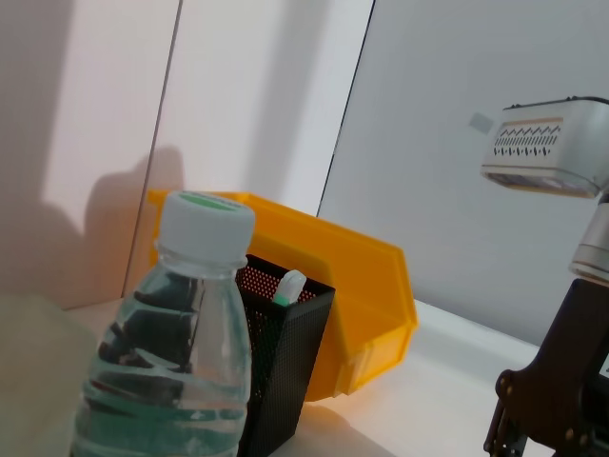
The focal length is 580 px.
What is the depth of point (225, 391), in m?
0.203
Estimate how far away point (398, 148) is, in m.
0.846
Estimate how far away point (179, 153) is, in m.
0.559
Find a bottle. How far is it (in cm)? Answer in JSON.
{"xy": [176, 363], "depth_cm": 19.4}
